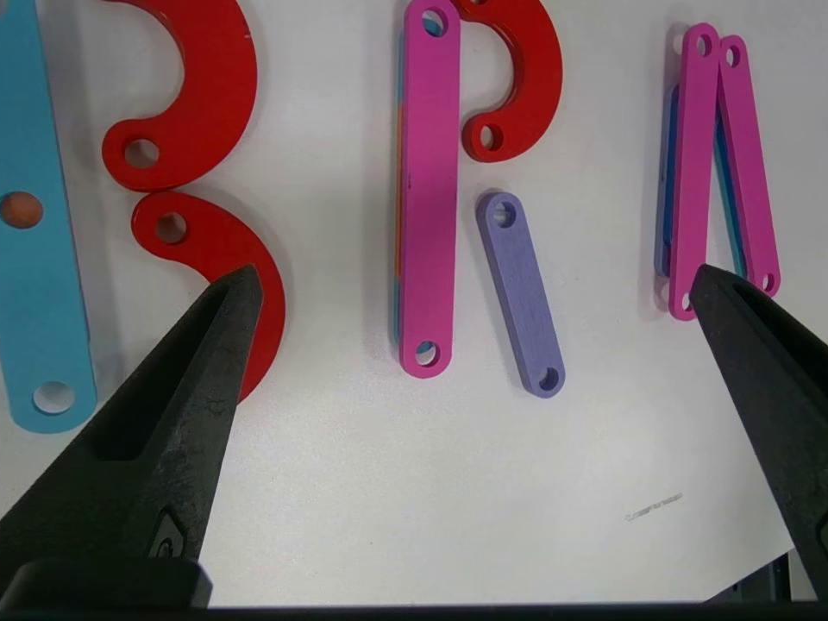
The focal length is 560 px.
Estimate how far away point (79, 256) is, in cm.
15.8
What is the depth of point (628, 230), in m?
0.250
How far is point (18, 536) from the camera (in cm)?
6.2
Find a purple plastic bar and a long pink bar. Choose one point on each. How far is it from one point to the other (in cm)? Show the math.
Purple plastic bar: pixel (501, 218), depth ~ 21.7 cm
Long pink bar: pixel (736, 83), depth ~ 25.3 cm
Offset in the image plane ~ 13.1 cm
Depth offset = 25.3 - 21.7 = 3.6 cm
Distance = sqrt(offset in the image plane**2 + depth offset**2) = sqrt(13.1**2 + 3.6**2) = 13.6 cm
